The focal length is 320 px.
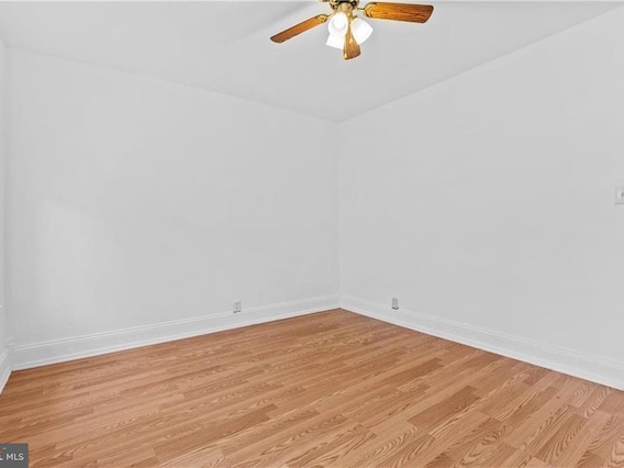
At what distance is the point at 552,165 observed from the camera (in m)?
2.58

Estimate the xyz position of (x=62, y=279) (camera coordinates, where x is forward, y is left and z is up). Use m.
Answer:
(2.69, 2.12, -0.39)

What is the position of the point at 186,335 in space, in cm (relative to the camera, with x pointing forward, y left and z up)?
(327, 128, -103)

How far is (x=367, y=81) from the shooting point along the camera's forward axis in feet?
10.8

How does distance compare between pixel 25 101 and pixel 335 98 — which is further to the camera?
pixel 335 98

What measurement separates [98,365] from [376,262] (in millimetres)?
2990

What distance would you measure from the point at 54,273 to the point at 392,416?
2831mm

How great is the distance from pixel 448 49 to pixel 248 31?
1637mm

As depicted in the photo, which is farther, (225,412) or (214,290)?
(214,290)

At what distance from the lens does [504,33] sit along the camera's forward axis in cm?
251

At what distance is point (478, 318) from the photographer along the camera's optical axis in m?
3.03

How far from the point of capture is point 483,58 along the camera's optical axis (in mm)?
2883

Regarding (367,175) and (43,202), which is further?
(367,175)

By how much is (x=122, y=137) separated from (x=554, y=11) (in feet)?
11.7

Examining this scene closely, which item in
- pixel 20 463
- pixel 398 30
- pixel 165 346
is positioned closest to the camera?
pixel 20 463

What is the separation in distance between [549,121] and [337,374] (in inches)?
101

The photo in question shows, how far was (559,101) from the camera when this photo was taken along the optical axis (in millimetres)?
2539

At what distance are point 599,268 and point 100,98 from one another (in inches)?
167

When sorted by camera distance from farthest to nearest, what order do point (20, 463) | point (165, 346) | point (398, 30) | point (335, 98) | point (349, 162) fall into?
point (349, 162)
point (335, 98)
point (165, 346)
point (398, 30)
point (20, 463)

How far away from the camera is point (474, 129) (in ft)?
10.1

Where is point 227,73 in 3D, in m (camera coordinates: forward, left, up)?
(3.08, 0.81, 1.53)

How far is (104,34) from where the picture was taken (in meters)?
2.40

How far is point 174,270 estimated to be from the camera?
10.6ft
